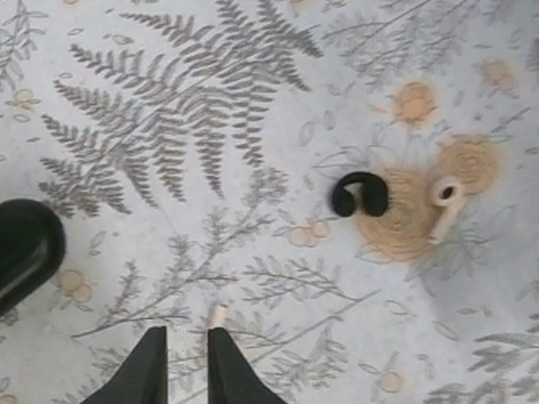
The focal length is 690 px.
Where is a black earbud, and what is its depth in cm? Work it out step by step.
Location: (373, 186)
Endpoints: (331, 194), (387, 194)
Size in the image = 387 - 331 = 56 px
True size ≈ 2.5 cm
Distance = focal length · true size / size in the image = 690 · 2.5 / 56 = 30.8 cm
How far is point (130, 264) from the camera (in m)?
0.312
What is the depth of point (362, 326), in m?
0.311
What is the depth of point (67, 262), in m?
0.311
